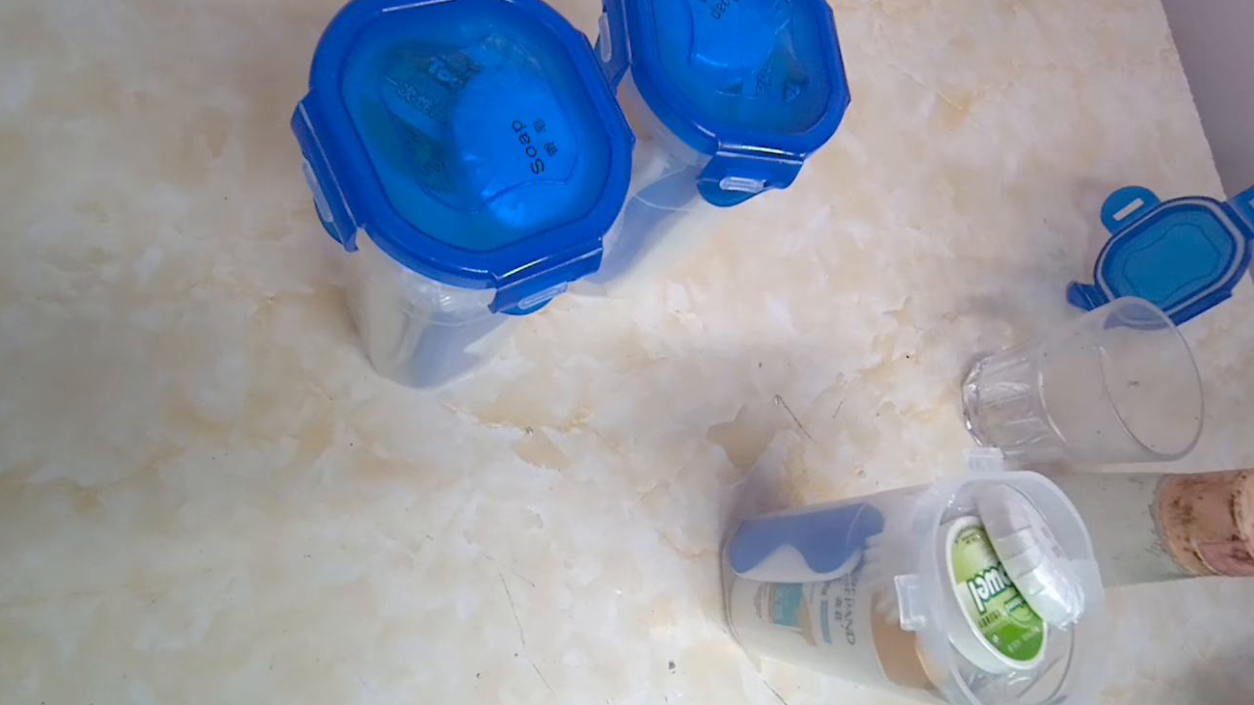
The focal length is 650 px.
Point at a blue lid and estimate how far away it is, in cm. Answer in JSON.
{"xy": [465, 138], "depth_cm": 16.6}
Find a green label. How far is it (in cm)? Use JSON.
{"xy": [1004, 620], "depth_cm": 20.2}
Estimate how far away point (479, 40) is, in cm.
17.6
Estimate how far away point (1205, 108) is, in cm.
66.8
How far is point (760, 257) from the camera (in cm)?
38.0
